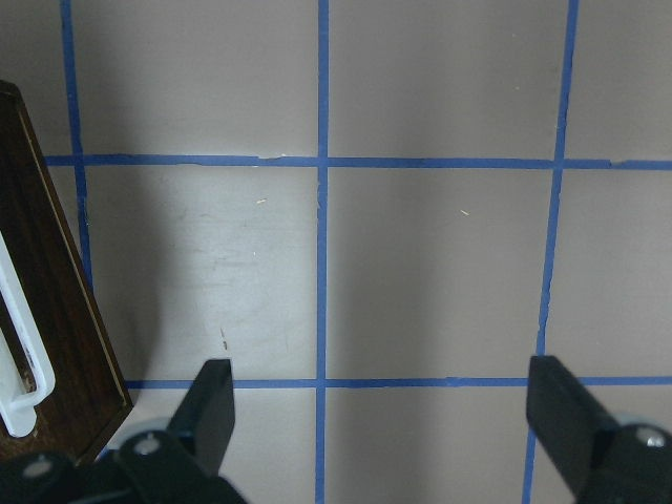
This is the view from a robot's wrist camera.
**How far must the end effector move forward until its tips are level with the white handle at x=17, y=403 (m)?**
0.159 m

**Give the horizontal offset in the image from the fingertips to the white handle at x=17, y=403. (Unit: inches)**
left: 9.6 in

